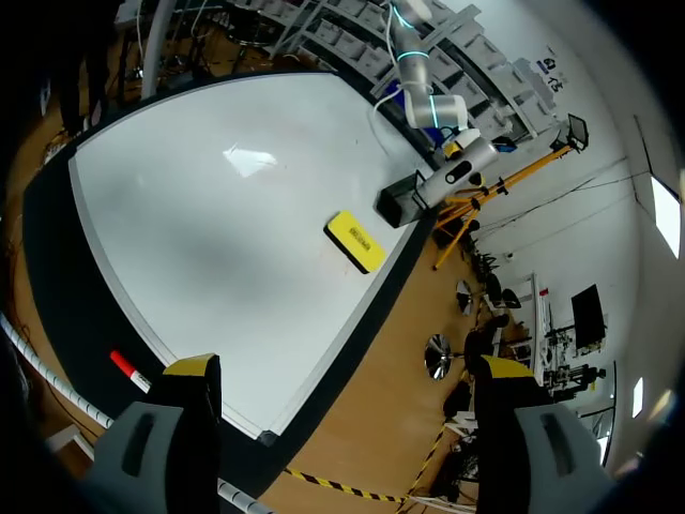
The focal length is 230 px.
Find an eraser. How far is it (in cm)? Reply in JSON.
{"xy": [356, 241], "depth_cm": 37.0}
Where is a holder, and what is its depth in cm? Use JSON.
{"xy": [398, 199], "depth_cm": 43.3}
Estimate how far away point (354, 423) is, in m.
1.039
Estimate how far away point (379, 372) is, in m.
1.247
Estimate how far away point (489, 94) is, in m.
1.149
